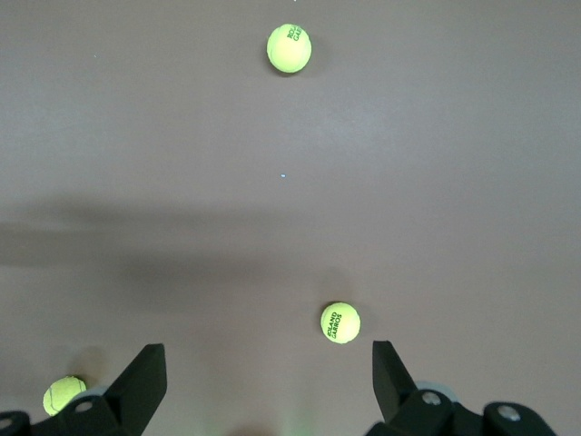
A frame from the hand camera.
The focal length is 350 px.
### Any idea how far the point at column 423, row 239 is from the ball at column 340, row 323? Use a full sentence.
From the point at column 423, row 239 to the ball at column 340, row 323 it is 21.0 centimetres.

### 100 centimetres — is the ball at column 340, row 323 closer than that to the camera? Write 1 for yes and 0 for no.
1

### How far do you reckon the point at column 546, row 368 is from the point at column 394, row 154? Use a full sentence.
The estimated distance from the point at column 394, row 154 to the point at column 546, row 368 is 51.3 centimetres.

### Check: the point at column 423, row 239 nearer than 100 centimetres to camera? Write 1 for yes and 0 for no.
1

